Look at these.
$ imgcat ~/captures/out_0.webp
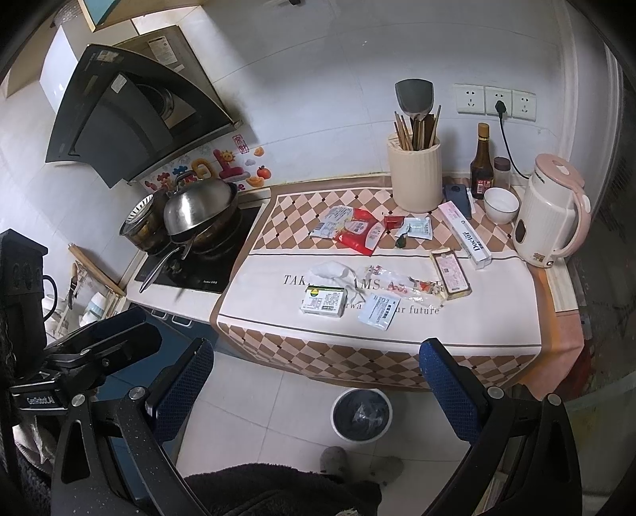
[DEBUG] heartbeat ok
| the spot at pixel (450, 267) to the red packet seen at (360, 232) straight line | 11 inches |
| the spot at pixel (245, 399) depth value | 51 inches |
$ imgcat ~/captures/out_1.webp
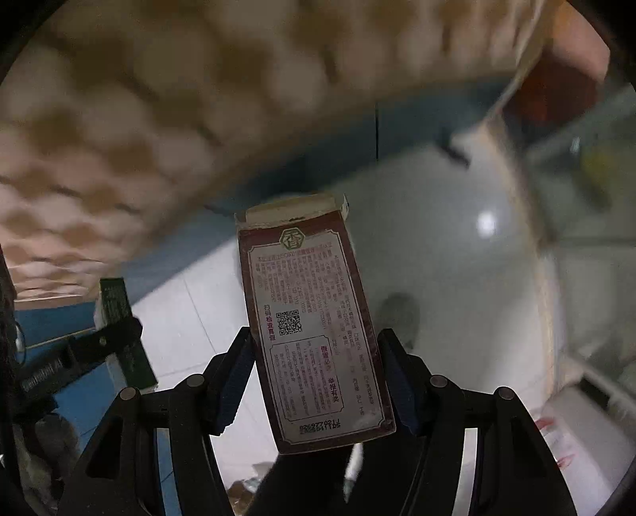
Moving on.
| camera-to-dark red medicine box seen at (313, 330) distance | 5 inches |
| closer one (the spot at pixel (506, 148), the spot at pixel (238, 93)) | the spot at pixel (238, 93) |
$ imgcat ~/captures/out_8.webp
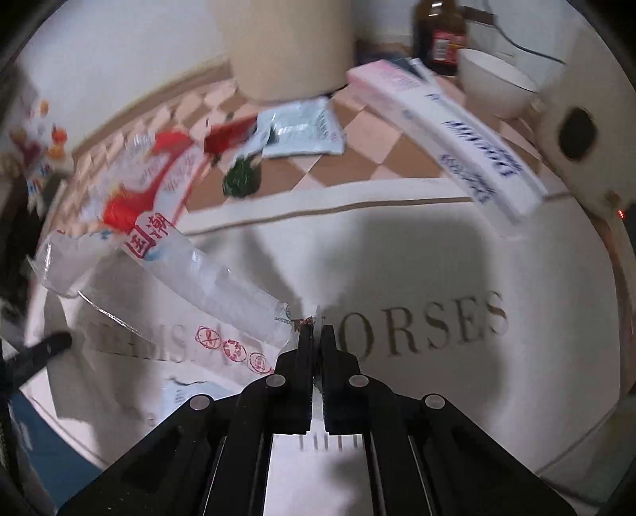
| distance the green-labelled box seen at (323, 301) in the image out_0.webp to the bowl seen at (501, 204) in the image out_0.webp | 22 inches |
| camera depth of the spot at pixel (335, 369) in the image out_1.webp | 5 inches |
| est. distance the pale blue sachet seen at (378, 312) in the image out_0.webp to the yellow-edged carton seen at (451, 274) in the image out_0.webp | 8 inches |
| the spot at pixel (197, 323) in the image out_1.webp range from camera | 33 inches |
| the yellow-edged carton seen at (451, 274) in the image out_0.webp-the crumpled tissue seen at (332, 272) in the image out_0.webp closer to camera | the yellow-edged carton |
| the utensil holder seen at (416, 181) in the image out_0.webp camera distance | 24 inches |
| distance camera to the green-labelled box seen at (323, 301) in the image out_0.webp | 24 inches |
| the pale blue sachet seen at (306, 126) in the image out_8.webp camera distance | 9 inches |
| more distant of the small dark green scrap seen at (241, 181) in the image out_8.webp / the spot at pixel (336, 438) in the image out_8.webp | the small dark green scrap seen at (241, 181) in the image out_8.webp |
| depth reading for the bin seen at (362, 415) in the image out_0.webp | 40 inches |
